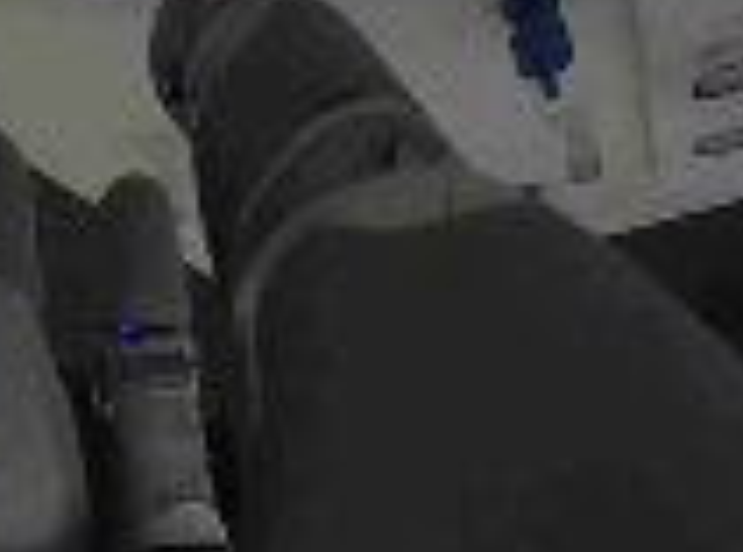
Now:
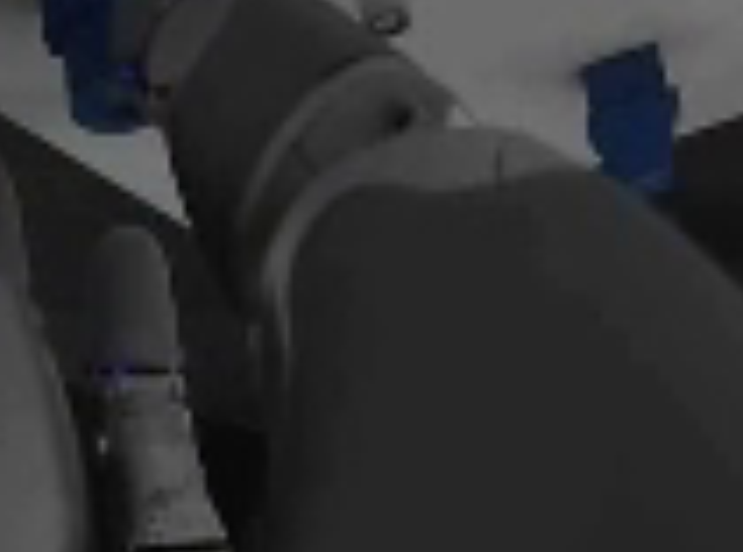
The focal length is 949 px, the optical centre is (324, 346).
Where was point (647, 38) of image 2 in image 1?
[528, 185]
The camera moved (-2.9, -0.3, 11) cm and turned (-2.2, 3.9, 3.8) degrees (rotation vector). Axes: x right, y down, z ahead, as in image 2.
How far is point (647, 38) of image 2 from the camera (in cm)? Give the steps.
In image 1: (528, 185)
Lens distortion: too large to triangulate
Depth ~ 20.3 cm
